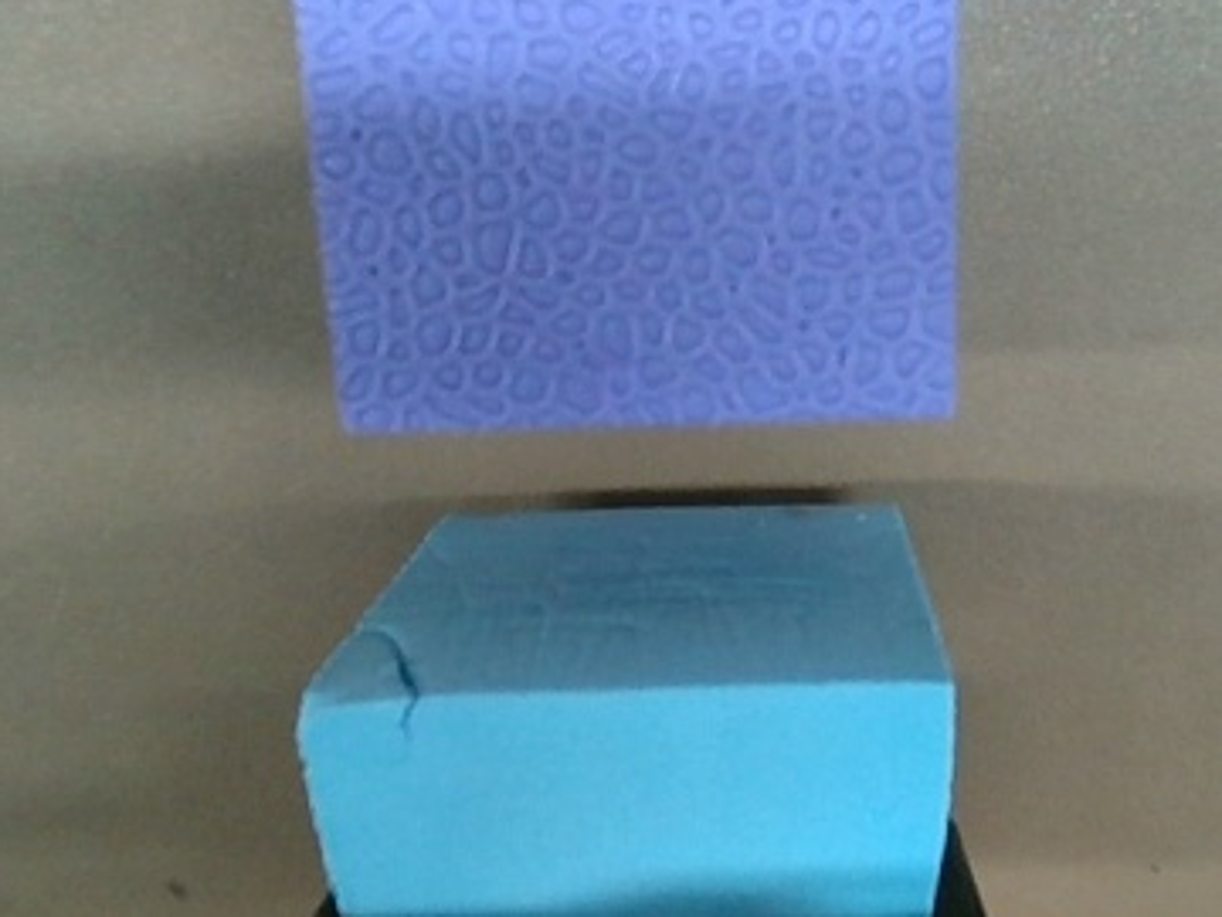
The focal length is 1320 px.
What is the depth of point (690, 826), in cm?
12.8
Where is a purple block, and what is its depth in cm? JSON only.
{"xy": [626, 8], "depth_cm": 11.5}
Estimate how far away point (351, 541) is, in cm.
19.6
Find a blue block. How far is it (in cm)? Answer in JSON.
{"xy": [626, 752], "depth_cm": 12.5}
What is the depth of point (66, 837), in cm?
21.1
